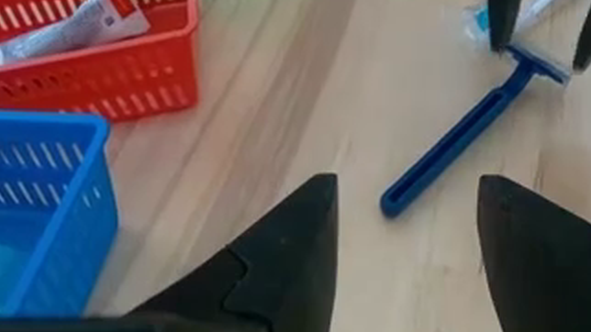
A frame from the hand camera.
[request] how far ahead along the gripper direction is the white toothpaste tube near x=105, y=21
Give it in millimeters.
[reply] around 227 mm
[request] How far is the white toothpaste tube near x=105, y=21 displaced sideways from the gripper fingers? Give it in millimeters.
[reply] left: 150 mm
